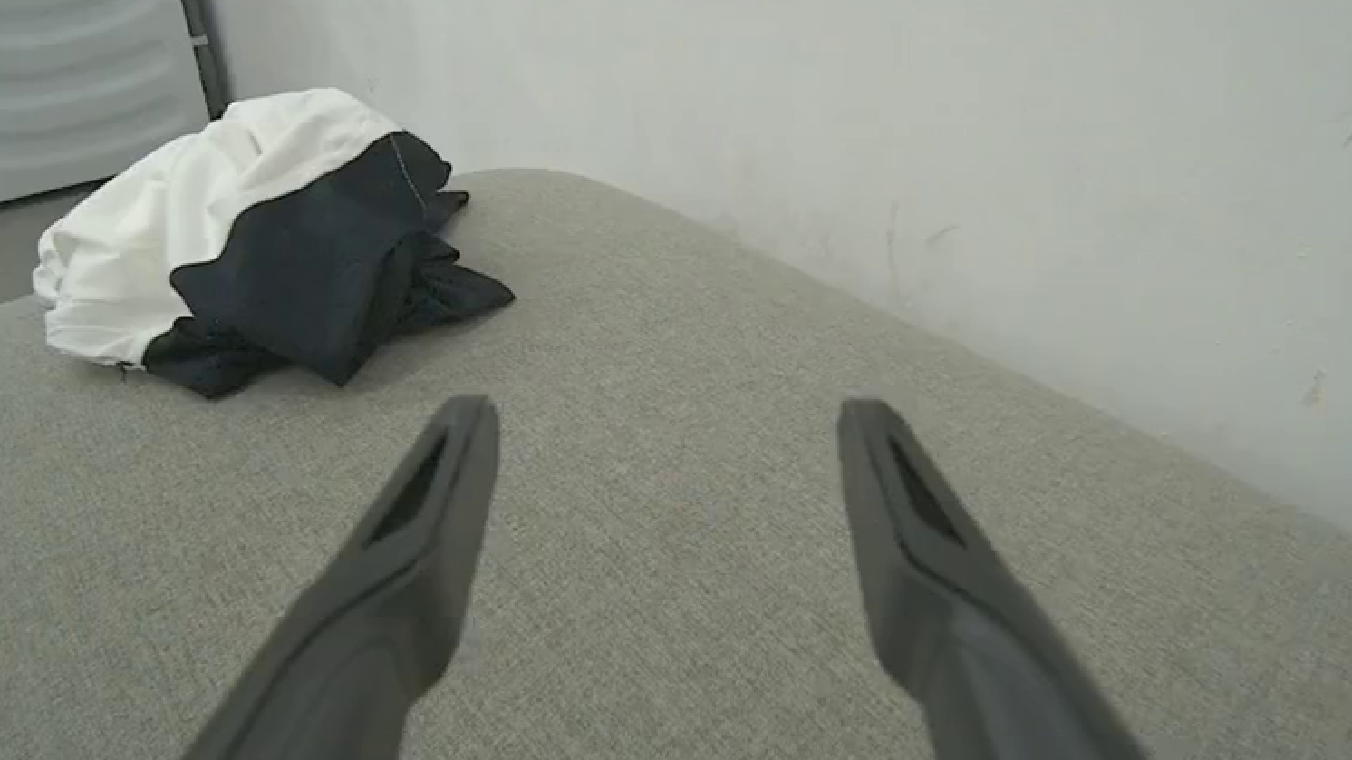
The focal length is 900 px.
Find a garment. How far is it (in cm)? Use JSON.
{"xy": [252, 260], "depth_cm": 37.9}
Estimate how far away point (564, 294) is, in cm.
46.6
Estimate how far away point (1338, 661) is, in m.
0.280
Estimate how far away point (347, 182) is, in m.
0.420
